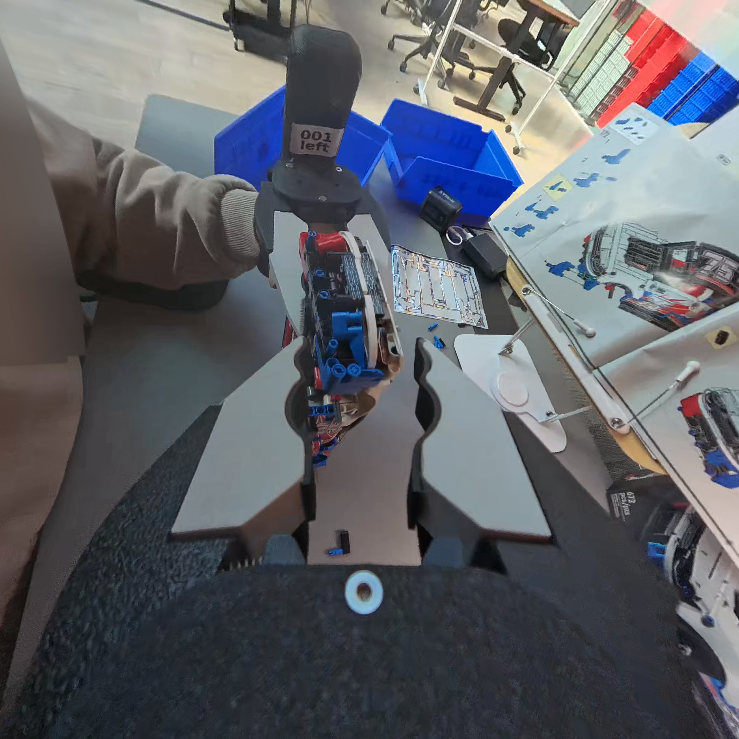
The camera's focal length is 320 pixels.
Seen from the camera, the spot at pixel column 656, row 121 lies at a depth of 35.6 cm.
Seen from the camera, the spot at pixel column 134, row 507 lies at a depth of 6.5 cm.
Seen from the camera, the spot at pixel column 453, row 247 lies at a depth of 70.1 cm.
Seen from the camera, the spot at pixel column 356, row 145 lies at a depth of 65.8 cm.
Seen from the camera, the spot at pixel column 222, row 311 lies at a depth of 44.8 cm.
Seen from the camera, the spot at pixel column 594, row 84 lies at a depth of 409.6 cm.
